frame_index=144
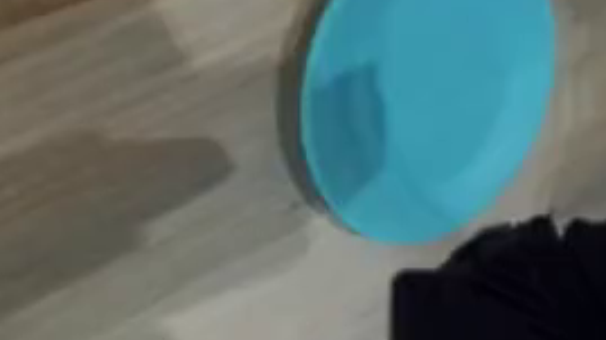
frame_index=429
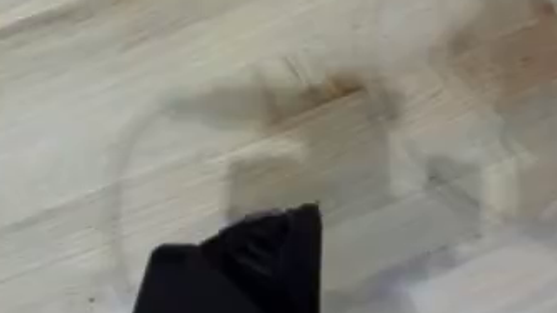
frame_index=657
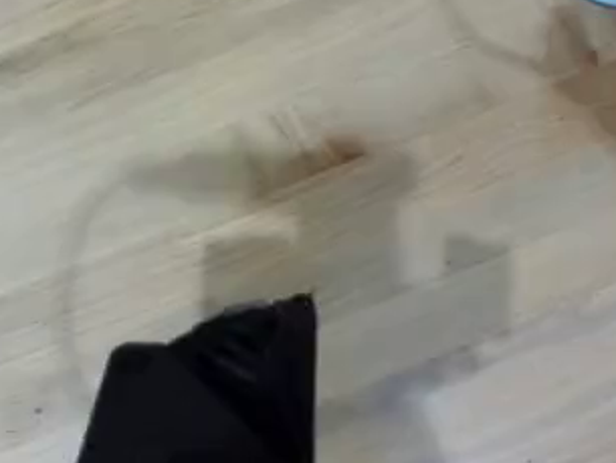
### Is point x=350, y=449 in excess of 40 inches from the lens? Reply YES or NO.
NO.

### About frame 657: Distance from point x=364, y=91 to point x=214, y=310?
6.6 inches.

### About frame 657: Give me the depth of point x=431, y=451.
18.6 inches.

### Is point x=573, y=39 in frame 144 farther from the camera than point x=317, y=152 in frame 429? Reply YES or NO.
NO.

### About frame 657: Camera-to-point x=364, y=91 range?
18.5 inches.

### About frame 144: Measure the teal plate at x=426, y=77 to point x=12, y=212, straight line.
5.5 inches.

